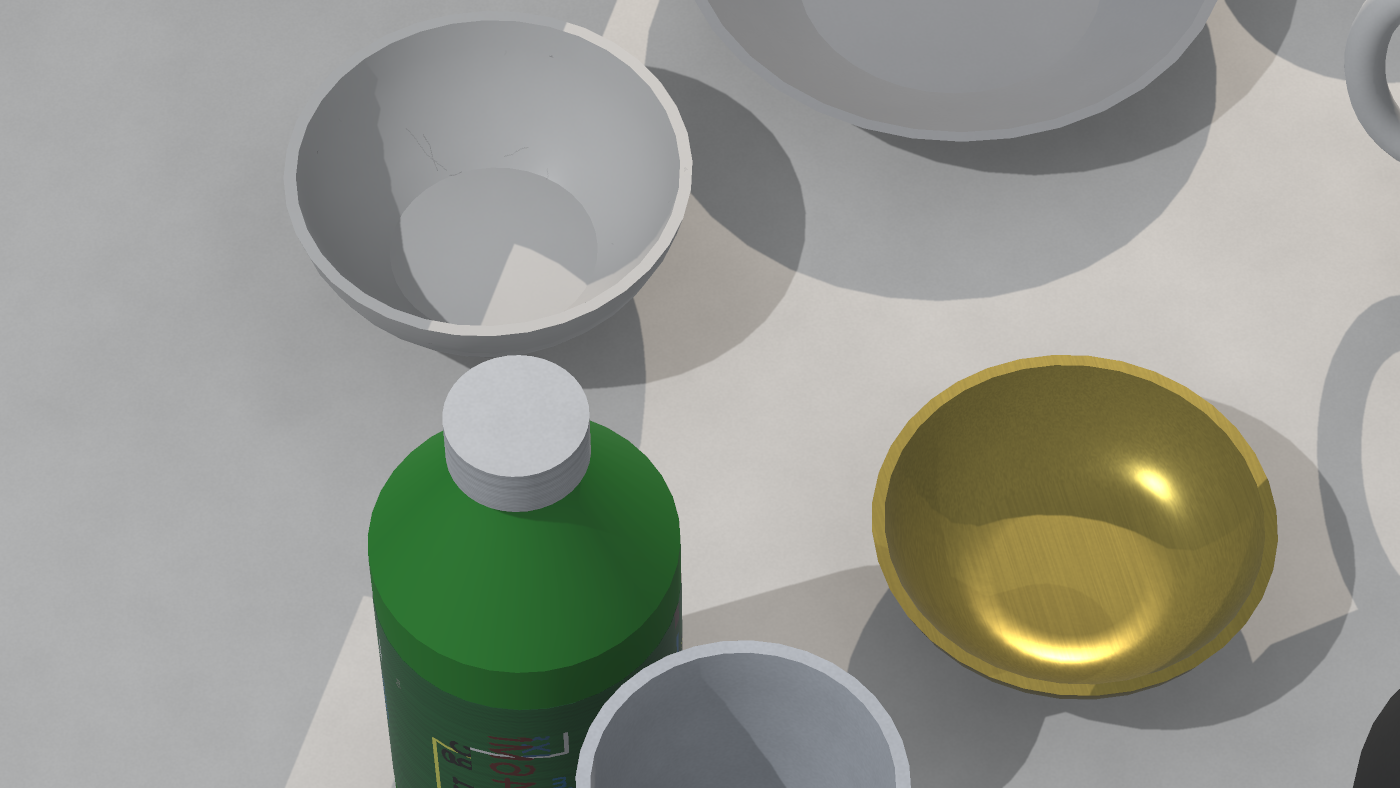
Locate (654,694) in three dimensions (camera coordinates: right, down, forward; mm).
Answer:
(-9, 62, 930)

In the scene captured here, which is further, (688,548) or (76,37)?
(76,37)

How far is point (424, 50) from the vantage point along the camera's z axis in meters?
1.125

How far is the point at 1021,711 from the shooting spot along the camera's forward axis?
105.2 cm

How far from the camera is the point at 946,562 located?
3.504 ft

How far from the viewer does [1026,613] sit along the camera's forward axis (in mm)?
1062

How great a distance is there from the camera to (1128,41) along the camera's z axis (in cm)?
114.9

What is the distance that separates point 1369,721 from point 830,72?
0.224 m

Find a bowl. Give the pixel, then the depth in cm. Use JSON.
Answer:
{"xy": [1074, 526], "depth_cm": 107.6}

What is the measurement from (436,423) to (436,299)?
35mm

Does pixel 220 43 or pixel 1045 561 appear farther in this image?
pixel 220 43

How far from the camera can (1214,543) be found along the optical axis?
1.066m

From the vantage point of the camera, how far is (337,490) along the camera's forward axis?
3.568 ft

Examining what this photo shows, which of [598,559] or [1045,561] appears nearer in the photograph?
[598,559]

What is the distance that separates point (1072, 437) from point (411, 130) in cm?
18.6

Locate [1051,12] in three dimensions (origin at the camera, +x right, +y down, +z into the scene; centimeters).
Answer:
(9.1, -9.9, 116.6)

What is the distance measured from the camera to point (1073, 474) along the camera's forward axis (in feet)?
3.554

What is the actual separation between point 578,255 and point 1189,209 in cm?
15.5
